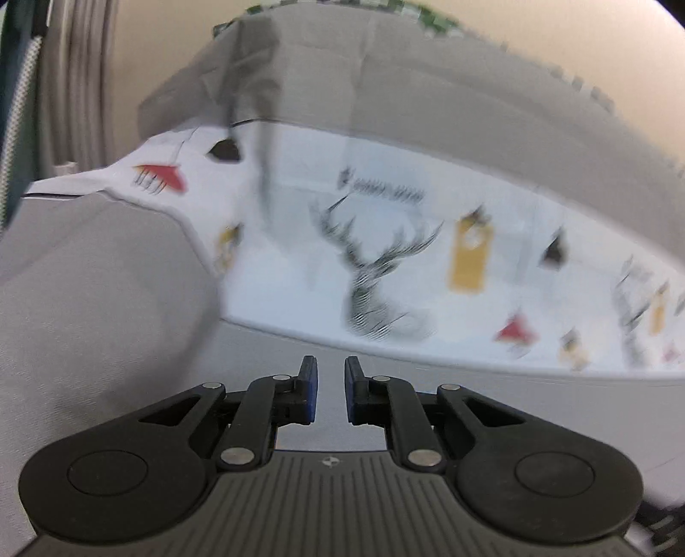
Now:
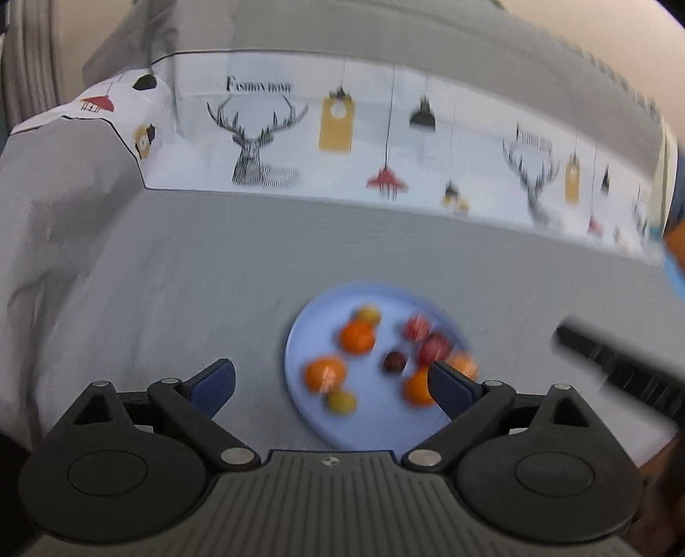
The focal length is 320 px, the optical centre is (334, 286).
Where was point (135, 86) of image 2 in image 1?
[211, 154]
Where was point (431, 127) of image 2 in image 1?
[558, 263]
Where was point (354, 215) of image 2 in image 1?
[491, 384]
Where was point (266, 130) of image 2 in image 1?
[387, 252]
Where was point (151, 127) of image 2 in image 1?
[239, 225]
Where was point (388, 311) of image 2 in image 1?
hidden
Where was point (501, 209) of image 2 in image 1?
[606, 355]
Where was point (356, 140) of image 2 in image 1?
[488, 278]
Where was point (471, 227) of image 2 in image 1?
[587, 385]
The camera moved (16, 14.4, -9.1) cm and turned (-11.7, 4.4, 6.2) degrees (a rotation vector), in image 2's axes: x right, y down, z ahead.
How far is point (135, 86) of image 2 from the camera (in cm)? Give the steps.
In image 1: (211, 154)
Lens distortion: too large to triangulate
Depth by eye ≈ 44.2 cm
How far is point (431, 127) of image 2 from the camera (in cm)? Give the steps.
In image 1: (558, 263)
Lens distortion: too large to triangulate
Depth by eye ≈ 56.1 cm
